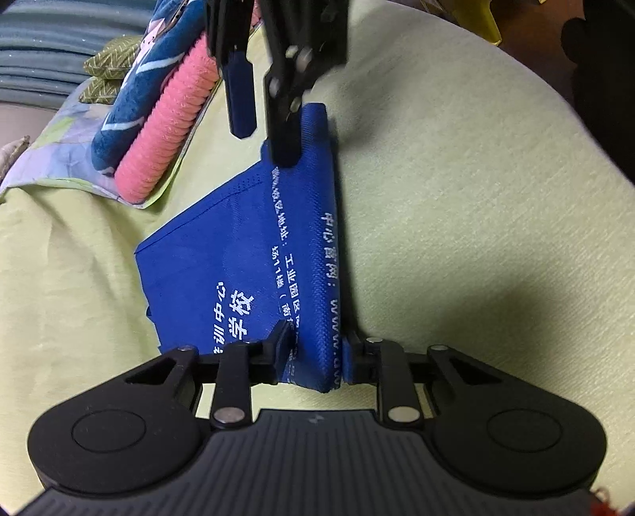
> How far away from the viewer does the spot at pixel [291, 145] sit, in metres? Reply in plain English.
The camera sees the spot at pixel [291, 145] at a depth of 0.153 metres.
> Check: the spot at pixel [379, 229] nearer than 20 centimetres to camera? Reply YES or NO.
YES
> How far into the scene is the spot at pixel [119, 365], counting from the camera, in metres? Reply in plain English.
The spot at pixel [119, 365] is at a depth of 0.358 metres.
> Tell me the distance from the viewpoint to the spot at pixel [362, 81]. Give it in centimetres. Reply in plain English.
Measured from the camera, the spot at pixel [362, 81] is 18.5 centimetres away.
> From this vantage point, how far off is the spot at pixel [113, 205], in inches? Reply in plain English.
The spot at pixel [113, 205] is at a depth of 20.7 inches.
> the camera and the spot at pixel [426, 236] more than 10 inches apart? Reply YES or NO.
NO
